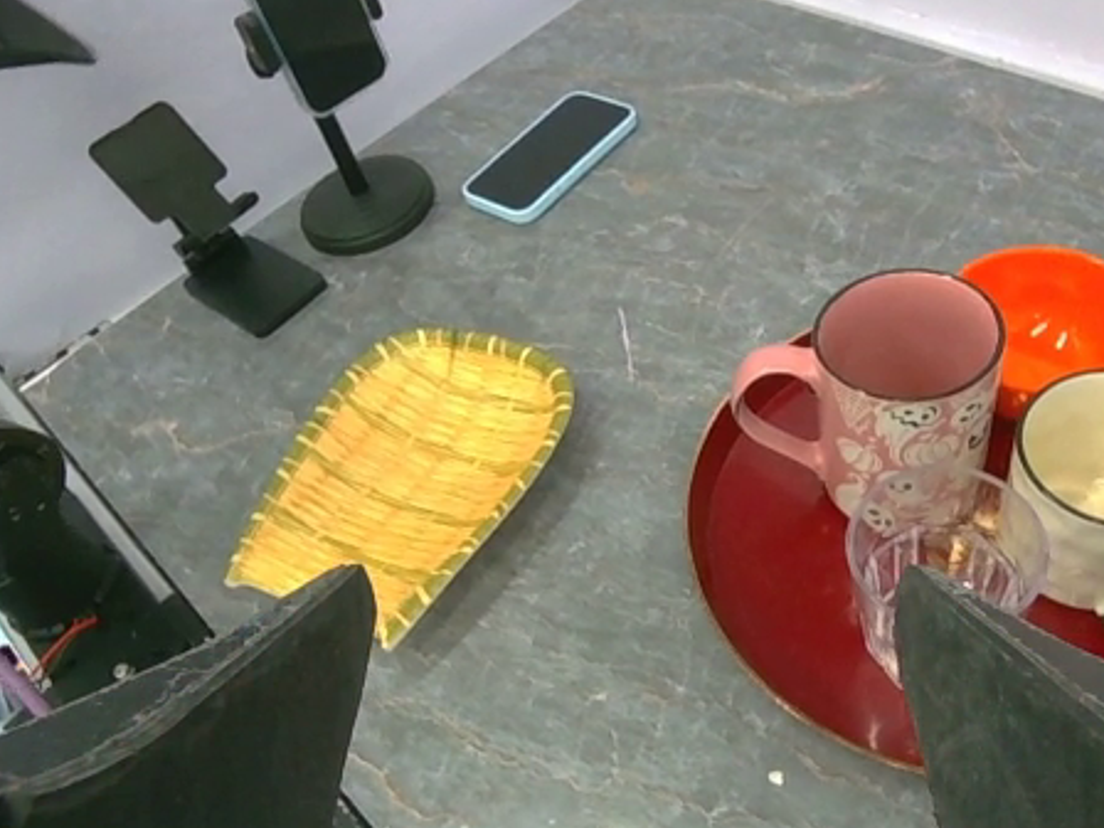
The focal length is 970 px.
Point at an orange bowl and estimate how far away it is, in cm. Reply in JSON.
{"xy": [1078, 314], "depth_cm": 53.8}
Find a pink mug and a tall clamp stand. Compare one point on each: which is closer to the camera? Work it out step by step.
Pink mug: at (903, 363), depth ≈ 46.2 cm
Tall clamp stand: at (370, 203), depth ≈ 77.8 cm
Depths: 46.2 < 77.8
Closer: pink mug
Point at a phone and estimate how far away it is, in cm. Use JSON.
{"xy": [535, 168], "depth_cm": 77.3}
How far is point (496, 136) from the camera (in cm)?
83.1
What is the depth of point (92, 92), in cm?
75.5
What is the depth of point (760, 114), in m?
0.78
